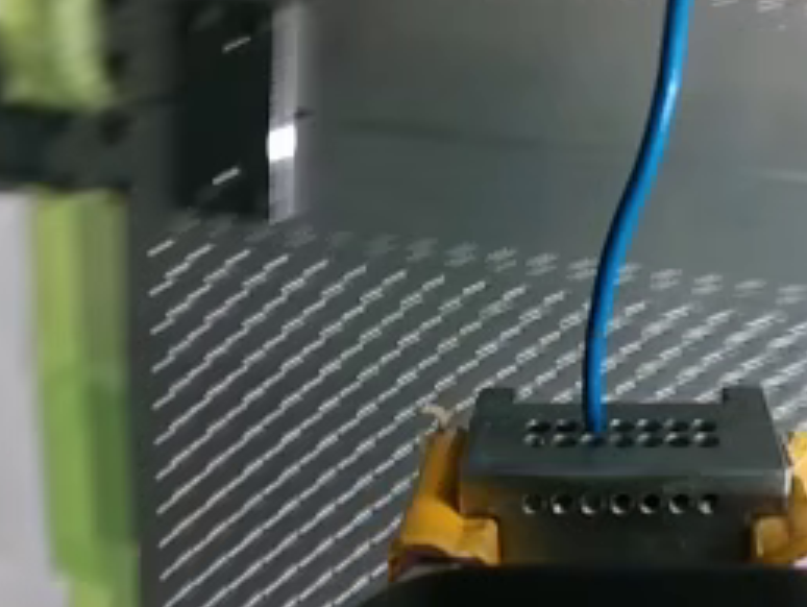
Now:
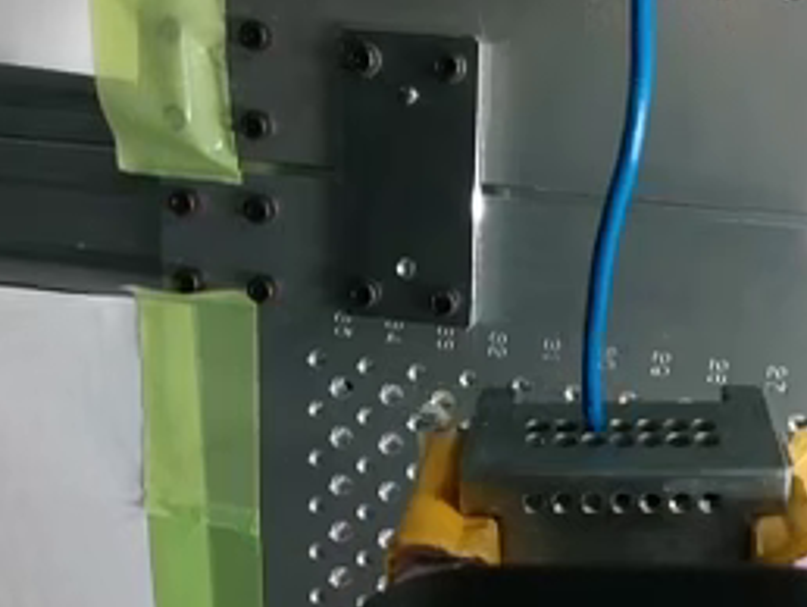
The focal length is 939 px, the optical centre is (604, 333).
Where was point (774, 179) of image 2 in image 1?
[497, 114]
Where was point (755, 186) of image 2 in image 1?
[485, 118]
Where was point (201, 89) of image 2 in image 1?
[75, 35]
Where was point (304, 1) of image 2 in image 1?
out of view
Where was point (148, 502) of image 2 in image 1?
[38, 360]
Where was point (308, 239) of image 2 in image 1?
[159, 152]
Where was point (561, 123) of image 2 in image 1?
[345, 69]
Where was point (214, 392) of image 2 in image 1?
[88, 272]
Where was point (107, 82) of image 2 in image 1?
out of view
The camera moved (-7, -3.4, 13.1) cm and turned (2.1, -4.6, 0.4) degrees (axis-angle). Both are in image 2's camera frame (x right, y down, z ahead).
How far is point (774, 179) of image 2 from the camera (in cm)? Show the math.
In image 1: (497, 114)
Lens distortion: small
Without the rotation = (497, 114) rotated by (-2.1, 4.6, -0.4) degrees = (572, 152)
Disparity in x = 572 - 774 = -202 px
Pixels from centre = 572 - 604 = -32 px
Depth = (focal length * move right - pixels from centre * move ahead) / disparity = (939 * (-7) - (-32) * 13.1) / (-202) = (-6573 - (-419.2)) / (-202) = -6153.8 / (-202) = 30.5 cm
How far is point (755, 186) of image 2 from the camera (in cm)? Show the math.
In image 1: (485, 118)
Lens distortion: small
Without the rotation = (485, 118) rotated by (-2.1, 4.6, -0.4) degrees = (560, 156)
Disparity in x = 560 - 755 = -195 px
Pixels from centre = 560 - 604 = -44 px
Depth = (focal length * move right - pixels from centre * move ahead) / disparity = (939 * (-7) - (-44) * 13.1) / (-195) = (-6573 - (-576.4)) / (-195) = -5996.6 / (-195) = 30.8 cm
